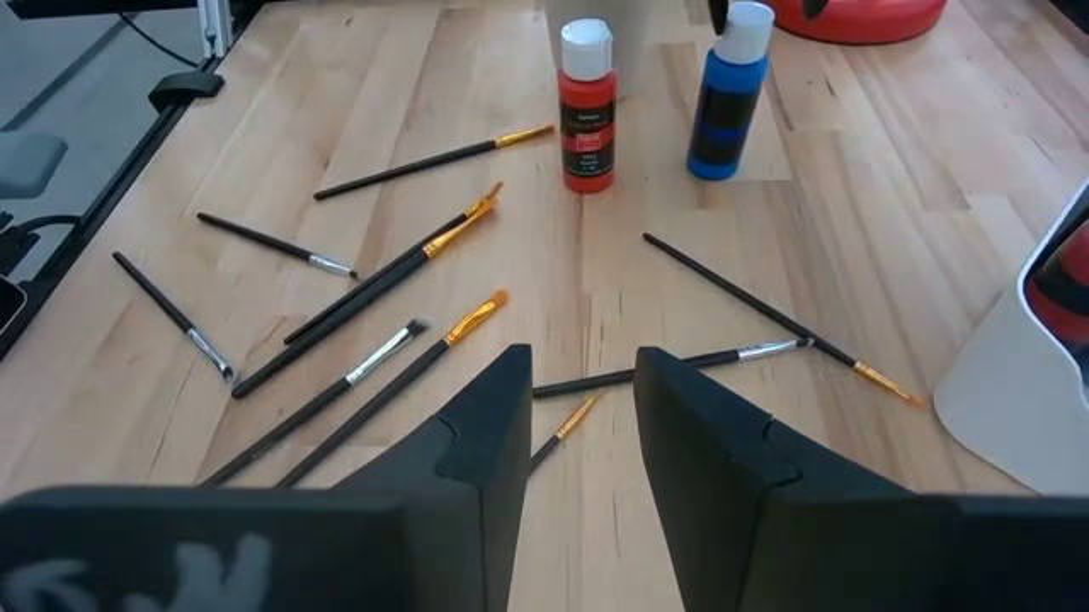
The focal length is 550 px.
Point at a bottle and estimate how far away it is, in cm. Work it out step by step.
Location: (587, 75)
Opposite edges: (560, 106), (615, 106)
Span in the image = 615 - 560 = 55 px
Real span ~ 3.1 cm
Depth = focal length * real span / span in the image = 550 * 3.1 / 55 = 31.0 cm
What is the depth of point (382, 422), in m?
0.271
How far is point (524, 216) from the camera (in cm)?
35.0
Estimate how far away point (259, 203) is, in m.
0.379
